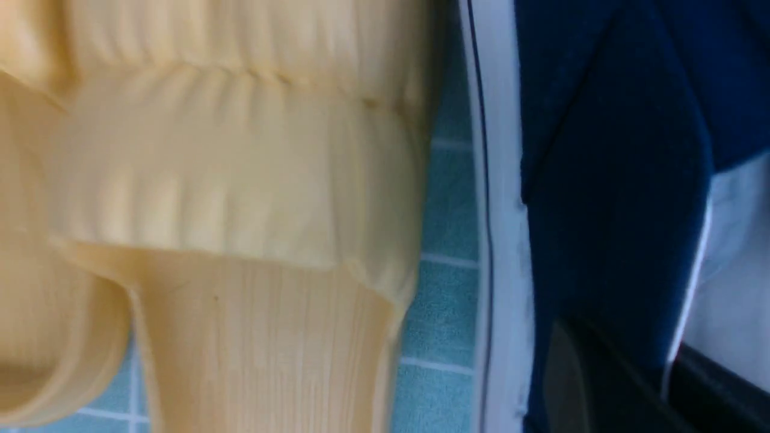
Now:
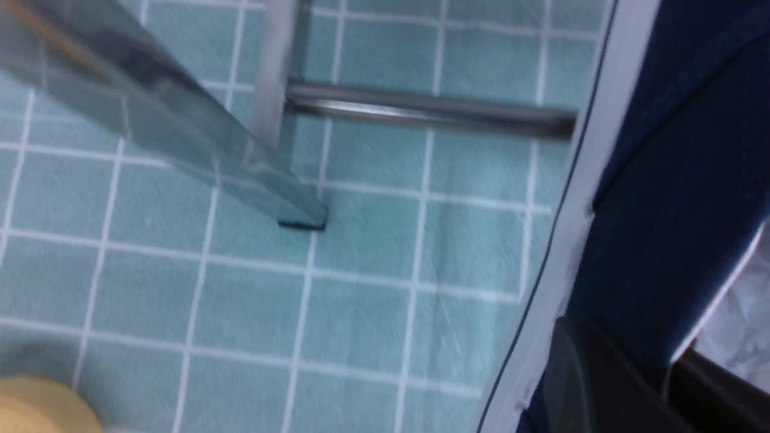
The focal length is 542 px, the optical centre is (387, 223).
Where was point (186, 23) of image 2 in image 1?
out of view
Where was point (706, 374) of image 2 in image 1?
on the gripper
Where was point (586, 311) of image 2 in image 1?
on the gripper
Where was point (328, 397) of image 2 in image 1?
out of view
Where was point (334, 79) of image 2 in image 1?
out of view
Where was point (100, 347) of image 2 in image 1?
out of view
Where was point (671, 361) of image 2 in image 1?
on the gripper
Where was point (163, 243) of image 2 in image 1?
out of view
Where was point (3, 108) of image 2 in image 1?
out of view
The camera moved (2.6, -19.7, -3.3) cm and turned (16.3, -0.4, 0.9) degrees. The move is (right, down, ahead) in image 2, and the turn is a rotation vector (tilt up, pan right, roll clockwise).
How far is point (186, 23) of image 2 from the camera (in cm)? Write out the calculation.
In image 1: out of view, so can't triangulate
Depth ≈ 27.0 cm
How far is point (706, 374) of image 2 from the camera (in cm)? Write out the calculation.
In image 1: it moves with the camera, so can't triangulate
Depth ≈ 9.0 cm
